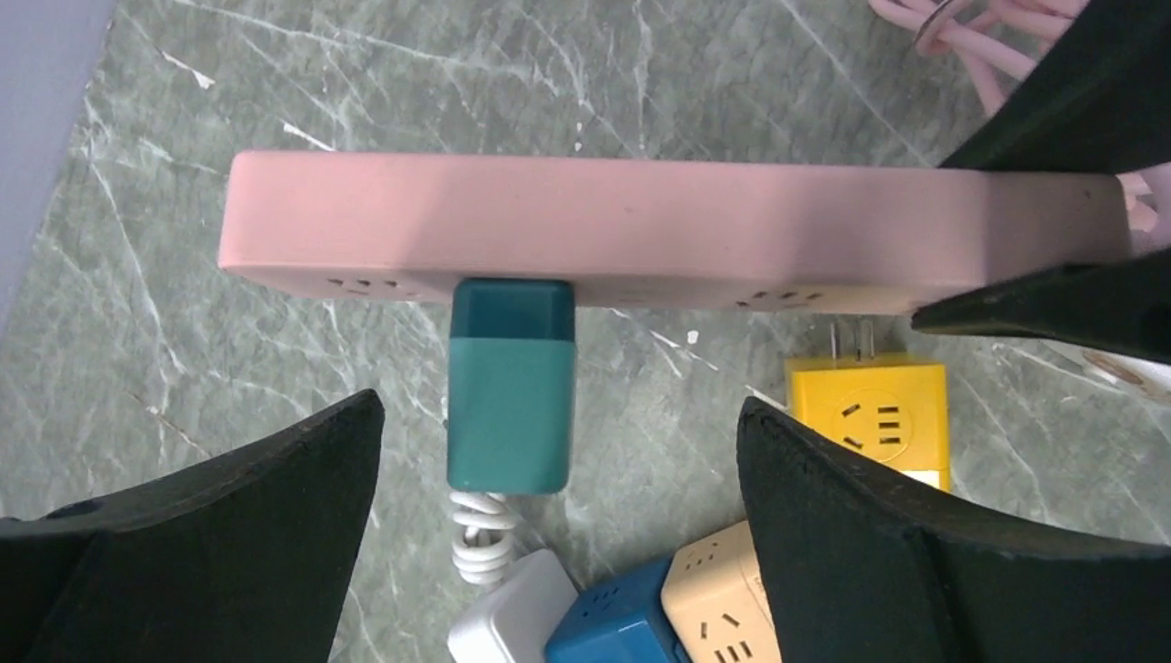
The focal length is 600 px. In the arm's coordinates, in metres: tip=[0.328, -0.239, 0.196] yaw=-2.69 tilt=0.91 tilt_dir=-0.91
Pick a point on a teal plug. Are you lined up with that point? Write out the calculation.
Teal plug: pixel (514, 348)
Where the gripper would land if lowered vertically: (559, 405)
Gap right in the picture ≈ 0.002 m
Gap up in the picture ≈ 0.015 m
Picture right, in the arm's axes = (cos(yaw), sin(yaw)) = (cos(-2.69), sin(-2.69)) = (-0.900, -0.436)
Picture up, in the arm's axes = (-sin(yaw), cos(yaw)) = (0.436, -0.900)
Move = gap right × picture right + gap up × picture up = 0.002 × (-0.900, -0.436) + 0.015 × (0.436, -0.900) = (0.005, -0.014) m
Goal = tip + move = (0.328, -0.239) + (0.005, -0.014) = (0.333, -0.253) m
Length of the move = √(0.005² + (-0.014)²) = 0.015 m
Lined up (within 0.02 m)? 0.015 < 0.02, so yes
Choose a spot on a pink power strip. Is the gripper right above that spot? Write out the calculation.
Pink power strip: pixel (664, 234)
Where the gripper would land if lowered vertically: (559, 405)
Gap right in the picture ≈ 0.029 m
Gap up in the picture ≈ 0.038 m
Picture right, in the arm's axes = (cos(yaw), sin(yaw)) = (cos(-2.69), sin(-2.69)) = (-0.900, -0.436)
Picture up, in the arm's axes = (-sin(yaw), cos(yaw)) = (0.436, -0.900)
Move = gap right × picture right + gap up × picture up = 0.029 × (-0.900, -0.436) + 0.038 × (0.436, -0.900) = (-0.010, -0.047) m
Goal = tip + move = (0.328, -0.239) + (-0.010, -0.047) = (0.318, -0.286) m
Length of the move = √((-0.010)² + (-0.047)²) = 0.048 m
Lined up (within 0.02 m)? 0.048 ≥ 0.02, so no
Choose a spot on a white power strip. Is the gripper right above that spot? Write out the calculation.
White power strip: pixel (501, 631)
Where the gripper would land if lowered vertically: (559, 405)
Gap right in the picture ≈ -0.060 m
Gap up in the picture ≈ -0.120 m
Picture right, in the arm's axes = (cos(yaw), sin(yaw)) = (cos(-2.69), sin(-2.69)) = (-0.900, -0.436)
Picture up, in the arm's axes = (-sin(yaw), cos(yaw)) = (0.436, -0.900)
Move = gap right × picture right + gap up × picture up = -0.060 × (-0.900, -0.436) + (-0.120) × (0.436, -0.900) = (0.002, 0.134) m
Goal = tip + move = (0.328, -0.239) + (0.002, 0.134) = (0.330, -0.105) m
Length of the move = √(0.002² + 0.134²) = 0.134 m
Lined up (within 0.02 m)? 0.134 ≥ 0.02, so no
